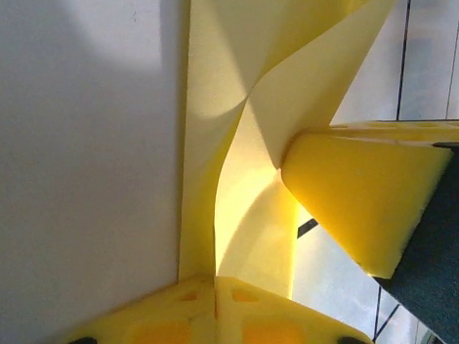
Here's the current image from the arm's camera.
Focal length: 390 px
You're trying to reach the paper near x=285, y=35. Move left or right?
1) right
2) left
1) right
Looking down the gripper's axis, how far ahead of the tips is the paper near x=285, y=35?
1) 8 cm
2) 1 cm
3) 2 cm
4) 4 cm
4) 4 cm
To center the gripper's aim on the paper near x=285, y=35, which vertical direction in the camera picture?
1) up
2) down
1) up
